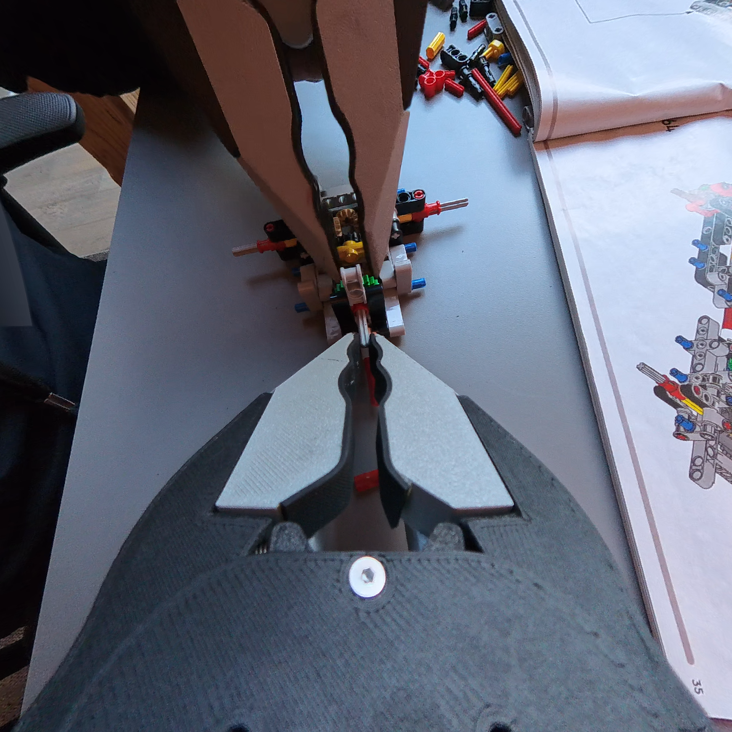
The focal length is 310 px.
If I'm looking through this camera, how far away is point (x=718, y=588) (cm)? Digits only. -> 11.1
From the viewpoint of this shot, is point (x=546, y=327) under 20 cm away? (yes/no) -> Yes.
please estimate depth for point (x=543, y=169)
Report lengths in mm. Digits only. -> 176
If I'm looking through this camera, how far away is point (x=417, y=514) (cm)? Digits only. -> 6.9
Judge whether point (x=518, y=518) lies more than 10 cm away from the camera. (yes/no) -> No.
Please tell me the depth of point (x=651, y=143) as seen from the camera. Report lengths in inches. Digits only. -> 6.6
